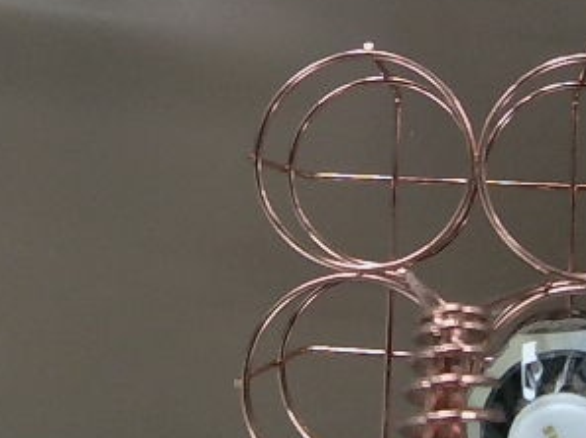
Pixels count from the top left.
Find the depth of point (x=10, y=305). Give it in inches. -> 25.1 inches.
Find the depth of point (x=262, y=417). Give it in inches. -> 23.7 inches.
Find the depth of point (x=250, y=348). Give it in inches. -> 23.4 inches.
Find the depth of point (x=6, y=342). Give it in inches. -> 25.1 inches.
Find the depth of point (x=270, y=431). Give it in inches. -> 23.6 inches.
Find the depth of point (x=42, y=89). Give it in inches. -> 25.3 inches.
